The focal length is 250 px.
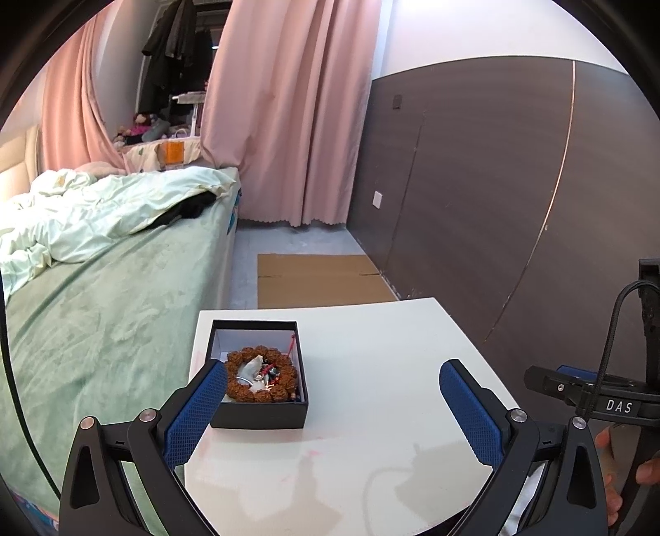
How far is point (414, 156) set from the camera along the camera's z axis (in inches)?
40.24

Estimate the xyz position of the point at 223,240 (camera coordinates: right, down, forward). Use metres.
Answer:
(-0.341, -0.148, 0.735)

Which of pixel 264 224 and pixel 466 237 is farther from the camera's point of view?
pixel 264 224

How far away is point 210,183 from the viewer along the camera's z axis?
2.393 ft

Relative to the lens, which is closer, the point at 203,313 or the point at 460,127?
the point at 203,313

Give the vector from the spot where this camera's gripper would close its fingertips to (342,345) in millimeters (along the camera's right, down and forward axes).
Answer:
(14, 48, 223)

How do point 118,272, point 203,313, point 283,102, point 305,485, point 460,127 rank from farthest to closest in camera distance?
point 283,102, point 460,127, point 118,272, point 203,313, point 305,485

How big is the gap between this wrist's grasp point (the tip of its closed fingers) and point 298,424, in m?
0.150

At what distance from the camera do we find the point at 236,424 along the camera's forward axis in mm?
216

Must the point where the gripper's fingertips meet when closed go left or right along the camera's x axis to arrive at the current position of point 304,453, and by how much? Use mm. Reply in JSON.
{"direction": "left", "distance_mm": 28}

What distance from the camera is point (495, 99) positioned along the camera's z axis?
534 mm

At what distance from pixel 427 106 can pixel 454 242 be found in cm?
65.3

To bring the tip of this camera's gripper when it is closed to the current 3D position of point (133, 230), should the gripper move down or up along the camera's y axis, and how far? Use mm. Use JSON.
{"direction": "up", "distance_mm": 188}

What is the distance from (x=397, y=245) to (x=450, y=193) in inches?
17.13

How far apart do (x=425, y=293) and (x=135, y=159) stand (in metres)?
1.927

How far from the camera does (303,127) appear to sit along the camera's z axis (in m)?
1.300

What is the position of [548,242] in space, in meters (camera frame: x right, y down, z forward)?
(0.565, -0.117, 0.478)

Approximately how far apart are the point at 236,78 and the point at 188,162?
0.620m

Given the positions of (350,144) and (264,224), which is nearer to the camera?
(350,144)

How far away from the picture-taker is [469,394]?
0.077 meters

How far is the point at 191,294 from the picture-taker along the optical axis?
1.312 ft

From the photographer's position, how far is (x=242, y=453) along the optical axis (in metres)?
0.202

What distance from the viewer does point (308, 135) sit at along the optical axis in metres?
1.341

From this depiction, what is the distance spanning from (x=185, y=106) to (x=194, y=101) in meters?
1.243

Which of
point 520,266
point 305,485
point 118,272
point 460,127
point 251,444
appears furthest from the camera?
point 460,127

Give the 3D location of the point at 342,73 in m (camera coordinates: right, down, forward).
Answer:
(0.062, -1.319, 1.152)

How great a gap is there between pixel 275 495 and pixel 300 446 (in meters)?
0.061
